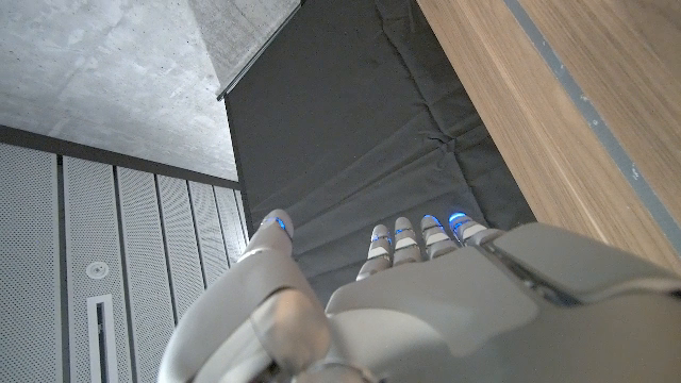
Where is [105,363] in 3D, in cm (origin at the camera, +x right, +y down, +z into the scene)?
(-96.3, 60.1, 96.3)

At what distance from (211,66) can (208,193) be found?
925 millimetres

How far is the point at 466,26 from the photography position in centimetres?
38.4

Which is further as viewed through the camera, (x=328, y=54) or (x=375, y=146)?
(x=328, y=54)

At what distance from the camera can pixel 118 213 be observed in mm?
1203

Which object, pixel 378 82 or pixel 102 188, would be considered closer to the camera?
pixel 378 82

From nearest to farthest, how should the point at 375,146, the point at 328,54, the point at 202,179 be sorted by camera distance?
the point at 375,146 → the point at 328,54 → the point at 202,179

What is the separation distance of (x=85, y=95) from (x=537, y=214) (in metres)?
1.57

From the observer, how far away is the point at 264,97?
0.99 meters

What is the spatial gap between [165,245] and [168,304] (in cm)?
30.4

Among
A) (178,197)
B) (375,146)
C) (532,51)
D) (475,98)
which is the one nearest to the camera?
(532,51)

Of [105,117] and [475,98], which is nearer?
[475,98]

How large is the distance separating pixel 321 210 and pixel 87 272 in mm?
1089

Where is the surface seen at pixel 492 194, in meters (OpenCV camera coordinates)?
(0.349, -0.020, 0.546)

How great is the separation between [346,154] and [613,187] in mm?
598

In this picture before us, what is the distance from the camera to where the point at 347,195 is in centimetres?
74.8

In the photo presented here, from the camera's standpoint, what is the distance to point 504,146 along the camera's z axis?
17.31 inches

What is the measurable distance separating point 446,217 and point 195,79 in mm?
1185

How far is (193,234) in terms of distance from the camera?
4.943ft

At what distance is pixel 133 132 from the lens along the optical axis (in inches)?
48.05

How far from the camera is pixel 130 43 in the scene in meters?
0.87

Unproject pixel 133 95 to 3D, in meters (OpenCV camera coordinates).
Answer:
(-0.920, -0.440, 1.042)

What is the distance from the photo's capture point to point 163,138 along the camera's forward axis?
52.04 inches
